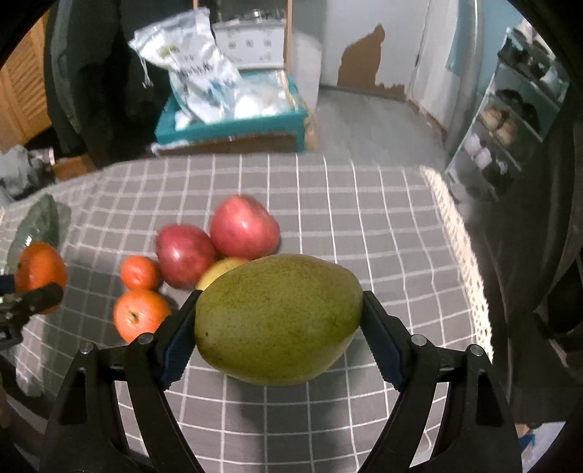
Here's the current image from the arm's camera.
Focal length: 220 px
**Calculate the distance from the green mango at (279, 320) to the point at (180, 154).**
Somewhere around 50.8 centimetres.

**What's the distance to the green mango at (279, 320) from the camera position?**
Roughly 7.8 centimetres from the viewpoint.

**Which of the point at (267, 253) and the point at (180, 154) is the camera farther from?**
Looks like the point at (180, 154).

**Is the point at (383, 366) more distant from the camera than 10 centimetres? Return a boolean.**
False

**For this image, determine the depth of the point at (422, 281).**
22.8 centimetres.

